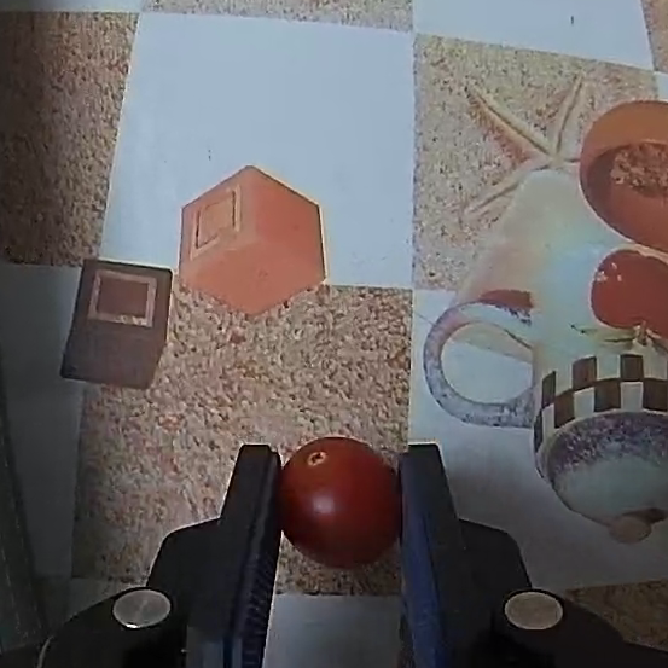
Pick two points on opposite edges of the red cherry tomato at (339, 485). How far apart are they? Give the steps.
True size ≈ 2.1 cm
Edge pixels: (339, 436), (339, 568)
Apparent size = 568 − 436 = 132 px
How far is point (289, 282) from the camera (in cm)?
15.4
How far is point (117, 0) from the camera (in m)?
0.166
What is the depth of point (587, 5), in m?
0.183
